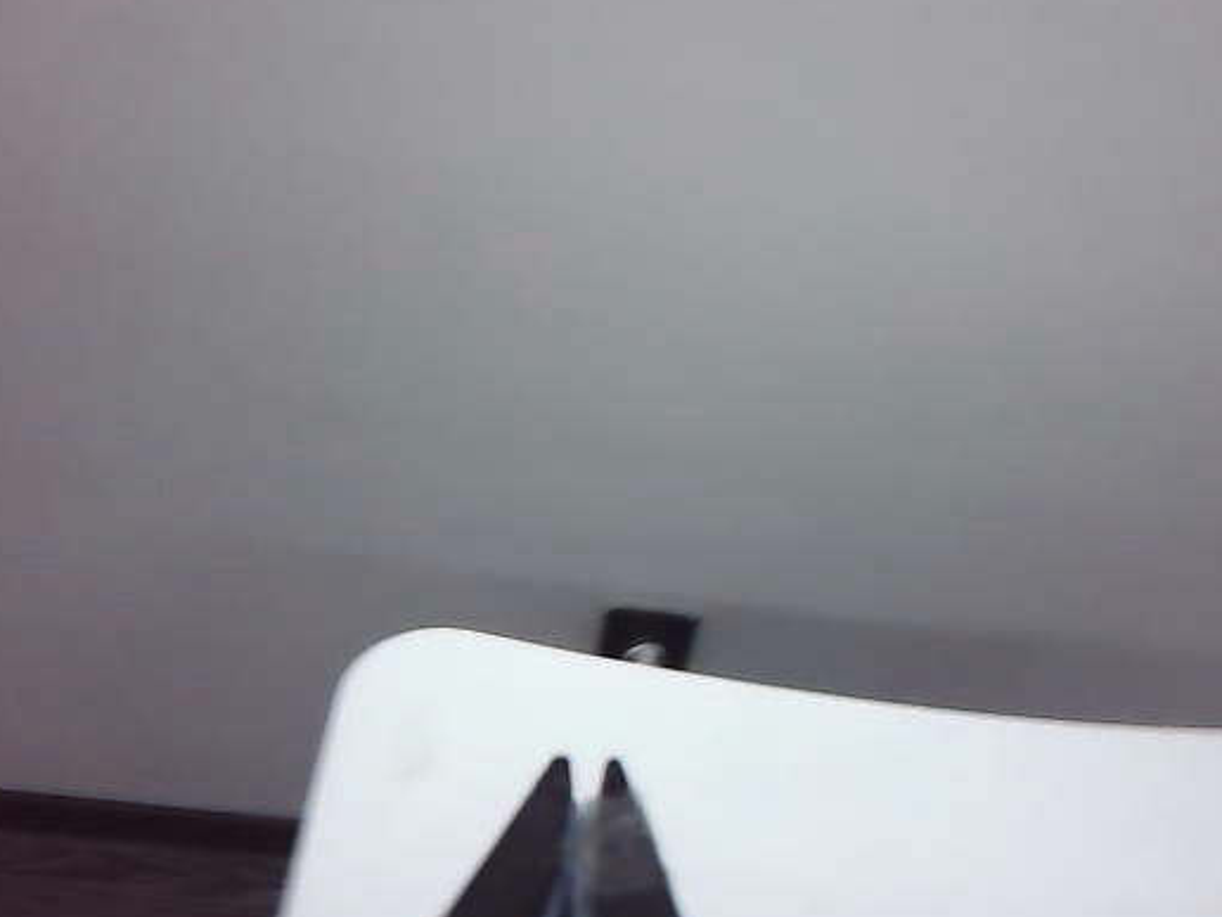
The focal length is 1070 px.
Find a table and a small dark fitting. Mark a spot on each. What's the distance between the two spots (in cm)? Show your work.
Table: at (972, 816), depth: about 53.2 cm
Small dark fitting: at (647, 633), depth: about 104.5 cm
Offset in the image plane: about 18.2 cm
Depth offset = 104.5 - 53.2 = 51.3 cm
Distance = sqrt(offset in the image plane^2 + depth offset^2) = sqrt(18.2^2 + 51.3^2) = 54.4 cm
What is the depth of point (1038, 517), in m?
0.977
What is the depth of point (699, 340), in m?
0.874
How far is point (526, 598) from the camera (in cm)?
103.5
